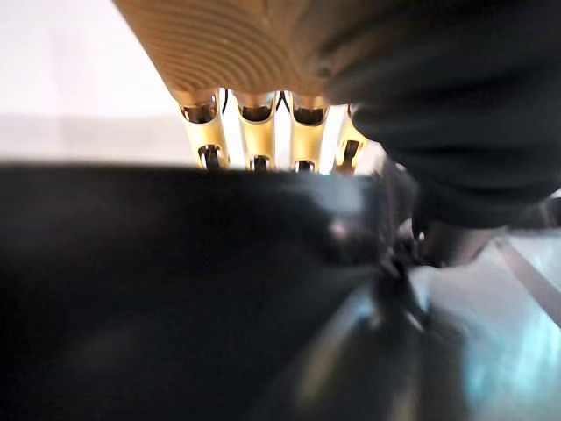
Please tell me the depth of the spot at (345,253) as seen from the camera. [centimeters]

9.8 centimeters

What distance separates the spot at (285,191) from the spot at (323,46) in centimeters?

4.7 centimeters

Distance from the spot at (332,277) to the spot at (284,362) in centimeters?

3.2 centimeters

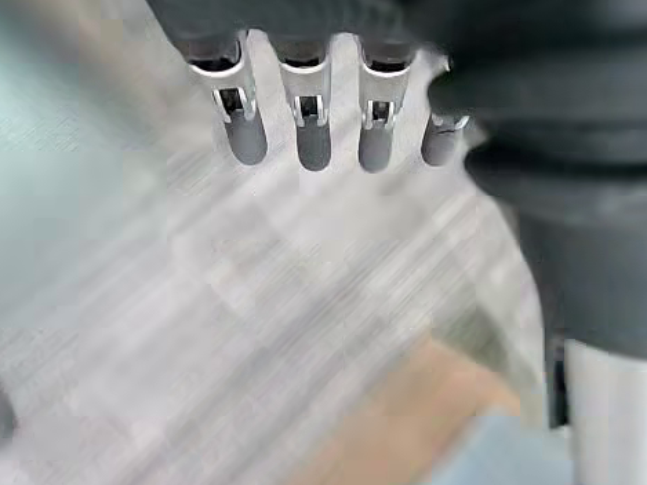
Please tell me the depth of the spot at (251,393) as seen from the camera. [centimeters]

59.0 centimeters

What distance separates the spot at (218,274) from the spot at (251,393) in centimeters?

16.9 centimeters

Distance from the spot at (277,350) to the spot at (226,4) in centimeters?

55.4 centimeters

